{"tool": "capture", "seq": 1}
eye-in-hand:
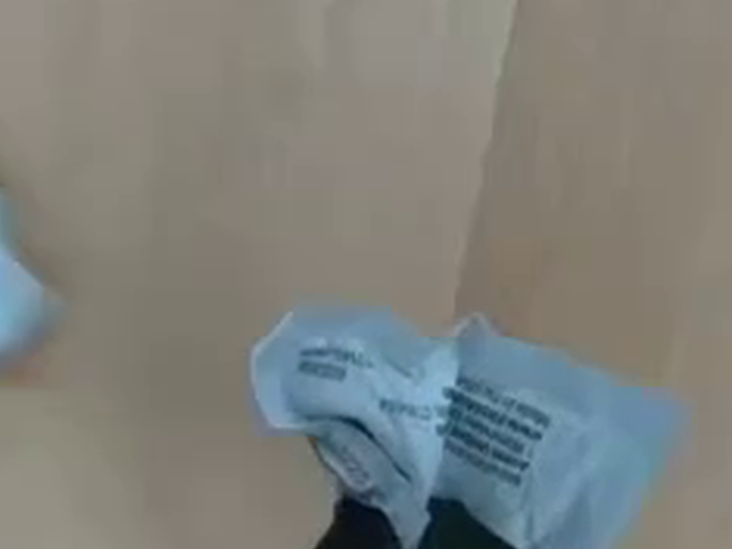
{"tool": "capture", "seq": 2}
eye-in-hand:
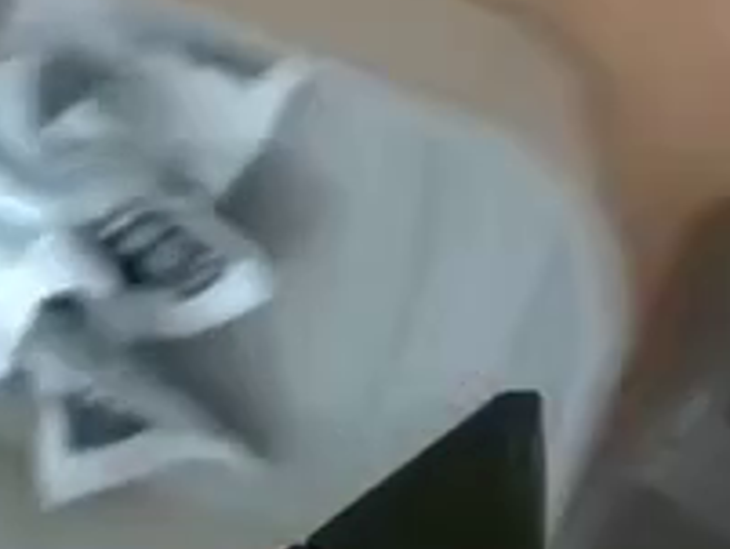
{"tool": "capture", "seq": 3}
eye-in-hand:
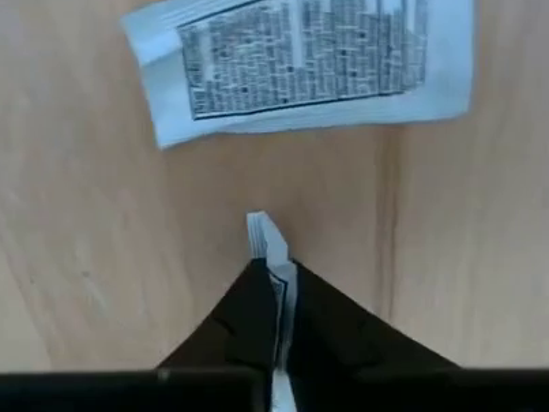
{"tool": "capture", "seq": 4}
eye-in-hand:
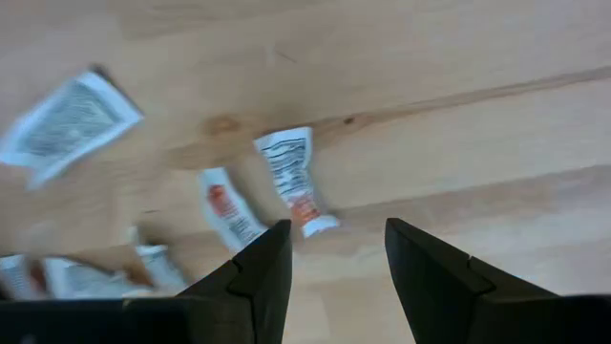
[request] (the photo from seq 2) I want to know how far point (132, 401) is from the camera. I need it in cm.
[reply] 25
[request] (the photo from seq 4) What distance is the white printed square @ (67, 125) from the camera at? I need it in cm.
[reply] 13
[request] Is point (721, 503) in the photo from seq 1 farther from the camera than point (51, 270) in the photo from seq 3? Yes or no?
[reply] Yes
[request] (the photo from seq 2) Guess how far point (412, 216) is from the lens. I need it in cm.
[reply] 23
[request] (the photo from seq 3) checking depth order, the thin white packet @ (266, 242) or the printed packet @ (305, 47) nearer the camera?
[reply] printed packet
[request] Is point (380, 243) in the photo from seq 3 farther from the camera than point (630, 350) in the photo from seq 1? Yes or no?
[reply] No
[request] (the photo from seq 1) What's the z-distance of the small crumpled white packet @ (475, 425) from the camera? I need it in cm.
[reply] 11
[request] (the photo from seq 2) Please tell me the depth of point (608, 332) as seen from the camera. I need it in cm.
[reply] 15
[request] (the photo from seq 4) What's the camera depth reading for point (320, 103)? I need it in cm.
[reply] 13
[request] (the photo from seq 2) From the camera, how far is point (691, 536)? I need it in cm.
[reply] 25
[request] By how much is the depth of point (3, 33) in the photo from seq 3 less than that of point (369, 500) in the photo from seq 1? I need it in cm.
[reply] 3
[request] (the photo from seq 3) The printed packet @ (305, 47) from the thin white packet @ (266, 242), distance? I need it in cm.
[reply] 4
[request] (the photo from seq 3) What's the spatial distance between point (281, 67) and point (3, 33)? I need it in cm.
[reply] 5
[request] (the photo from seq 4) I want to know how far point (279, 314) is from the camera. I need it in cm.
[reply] 8
